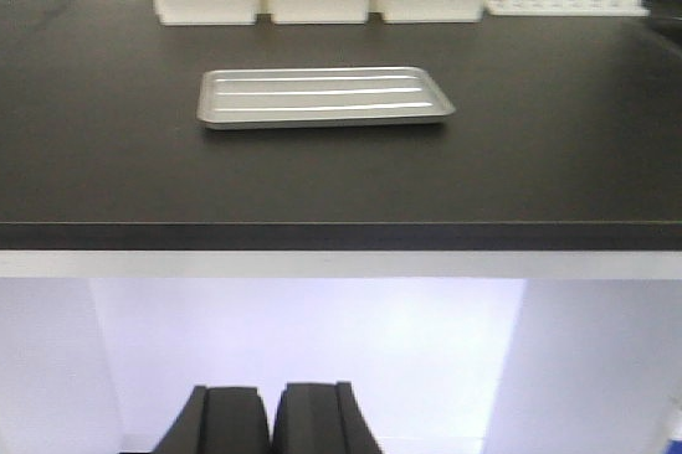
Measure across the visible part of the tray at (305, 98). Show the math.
True size ≈ 24.4 cm
Edge pixels: (197, 100), (446, 96)
Apparent size = √((446 − 197)² + (100 − 96)²) = 249 px
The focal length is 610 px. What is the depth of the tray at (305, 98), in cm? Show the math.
Distance from the camera = focal length × true size ÷ apparent size = 610 × 24.4 ÷ 249 = 59.8 cm
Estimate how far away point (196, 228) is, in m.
0.435
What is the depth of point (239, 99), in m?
0.619
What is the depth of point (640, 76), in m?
0.684
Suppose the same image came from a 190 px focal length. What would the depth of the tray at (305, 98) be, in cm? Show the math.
Distance from the camera = focal length × true size ÷ apparent size = 190 × 24.4 ÷ 249 = 18.6 cm
